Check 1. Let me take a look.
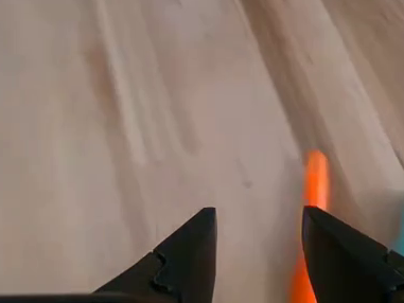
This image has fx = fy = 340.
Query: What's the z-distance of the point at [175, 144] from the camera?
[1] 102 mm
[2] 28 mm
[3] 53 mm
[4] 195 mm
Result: [4]
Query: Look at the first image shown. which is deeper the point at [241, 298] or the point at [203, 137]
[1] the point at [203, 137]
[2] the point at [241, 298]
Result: [1]
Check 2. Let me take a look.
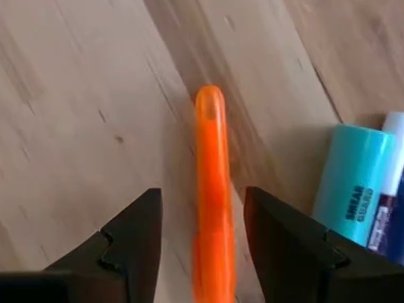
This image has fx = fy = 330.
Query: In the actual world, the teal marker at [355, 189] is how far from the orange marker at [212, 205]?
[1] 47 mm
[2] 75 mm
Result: [1]
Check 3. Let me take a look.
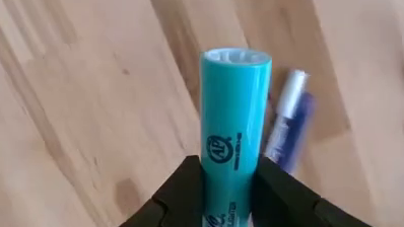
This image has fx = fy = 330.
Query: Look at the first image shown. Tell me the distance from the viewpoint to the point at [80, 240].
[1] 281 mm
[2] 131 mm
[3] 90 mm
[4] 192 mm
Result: [4]
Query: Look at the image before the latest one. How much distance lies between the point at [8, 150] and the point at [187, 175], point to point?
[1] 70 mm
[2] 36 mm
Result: [1]
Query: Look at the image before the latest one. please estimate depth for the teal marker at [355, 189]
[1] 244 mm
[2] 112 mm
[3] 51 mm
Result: [2]
